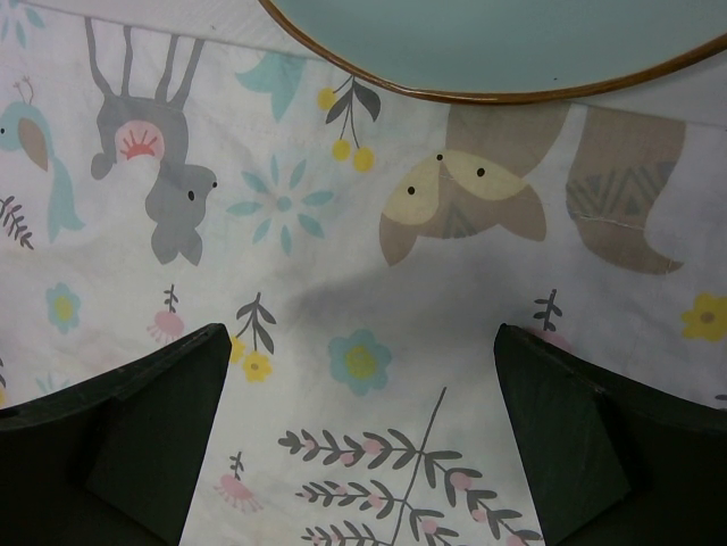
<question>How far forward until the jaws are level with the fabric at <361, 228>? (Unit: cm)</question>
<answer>approx. 3 centimeters</answer>
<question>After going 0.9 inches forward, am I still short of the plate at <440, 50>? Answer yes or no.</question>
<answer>yes</answer>
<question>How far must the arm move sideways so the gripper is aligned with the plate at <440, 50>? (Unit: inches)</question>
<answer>right by 1 inch</answer>
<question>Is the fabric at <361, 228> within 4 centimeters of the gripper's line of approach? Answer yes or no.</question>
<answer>yes</answer>
